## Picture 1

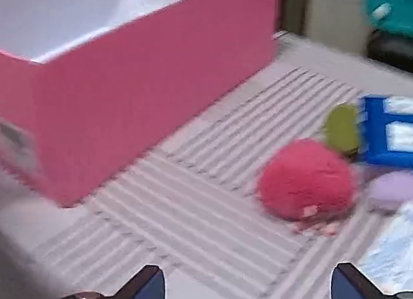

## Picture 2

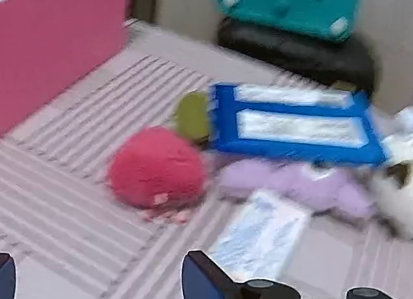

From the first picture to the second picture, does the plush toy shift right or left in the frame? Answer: left
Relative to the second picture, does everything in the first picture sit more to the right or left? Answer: right
